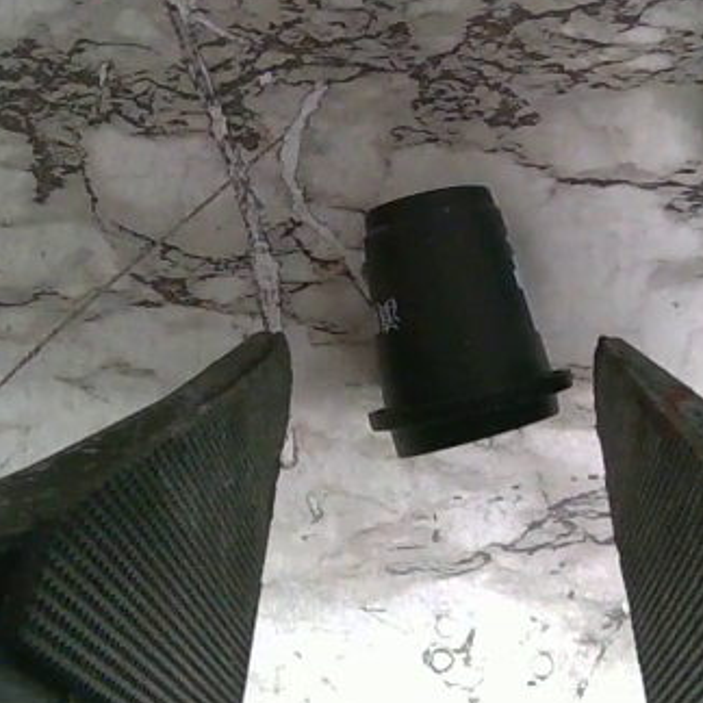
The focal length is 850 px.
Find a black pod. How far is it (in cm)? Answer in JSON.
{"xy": [461, 354], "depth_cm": 13.9}
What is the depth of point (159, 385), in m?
0.168
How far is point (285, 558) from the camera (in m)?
0.171
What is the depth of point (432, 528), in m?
0.172
